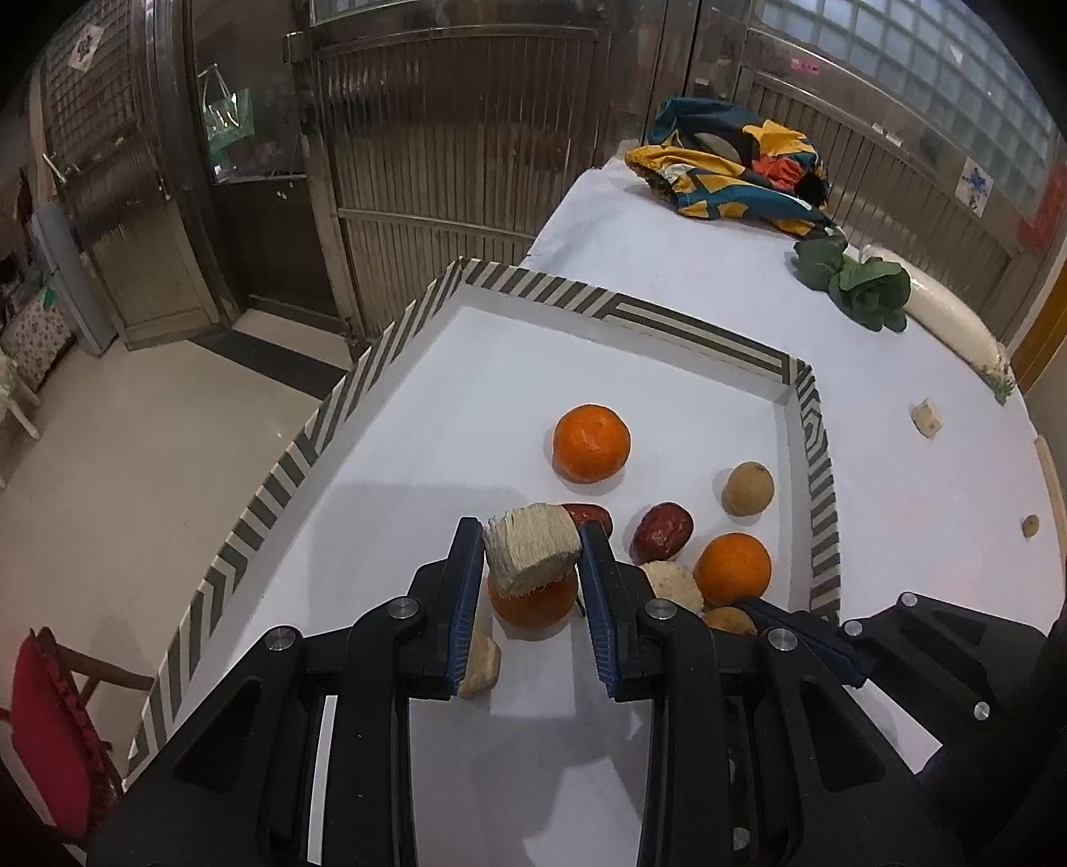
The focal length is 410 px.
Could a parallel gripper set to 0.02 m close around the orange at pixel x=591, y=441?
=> No
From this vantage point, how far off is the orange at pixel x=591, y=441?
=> 16.8 cm
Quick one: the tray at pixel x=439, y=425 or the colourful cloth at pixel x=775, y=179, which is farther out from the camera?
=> The colourful cloth
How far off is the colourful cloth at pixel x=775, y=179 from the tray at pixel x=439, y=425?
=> 55.3 cm
